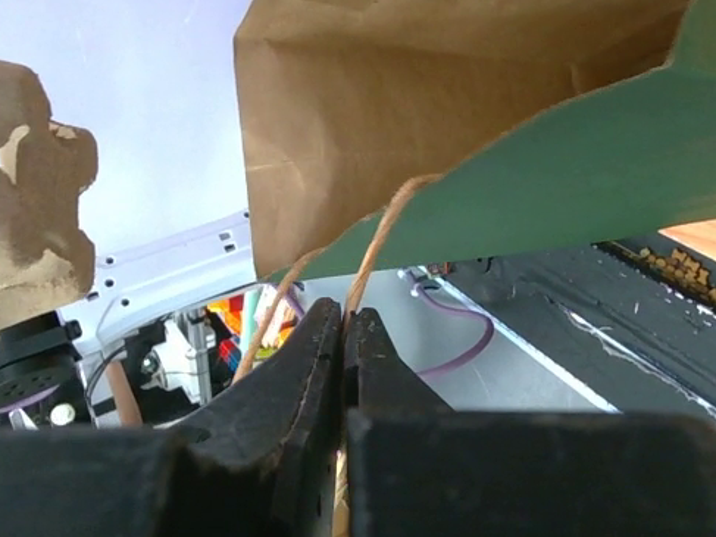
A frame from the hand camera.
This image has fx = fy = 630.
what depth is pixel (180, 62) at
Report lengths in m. 0.733 meters or so.
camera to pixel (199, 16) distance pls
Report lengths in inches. Looks like 28.3 inches.
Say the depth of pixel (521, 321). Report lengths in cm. That's 55.5 centimeters.
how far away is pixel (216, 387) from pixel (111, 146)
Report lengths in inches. 38.2 inches
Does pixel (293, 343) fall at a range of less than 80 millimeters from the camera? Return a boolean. False
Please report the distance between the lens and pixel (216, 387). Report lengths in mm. 1600 millimeters from the camera.
